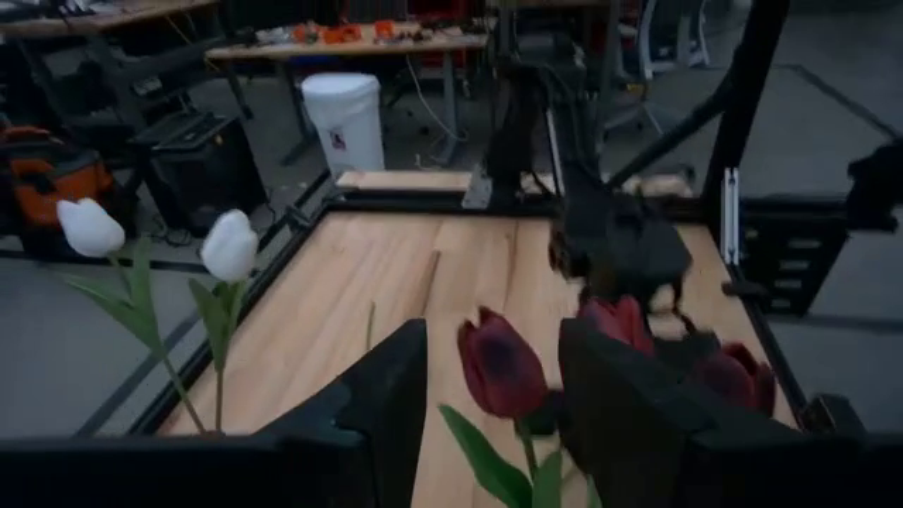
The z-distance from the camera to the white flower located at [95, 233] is 35.5 cm.
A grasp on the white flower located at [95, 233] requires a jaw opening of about 3.5 cm.
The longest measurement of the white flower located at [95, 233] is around 5.4 cm.
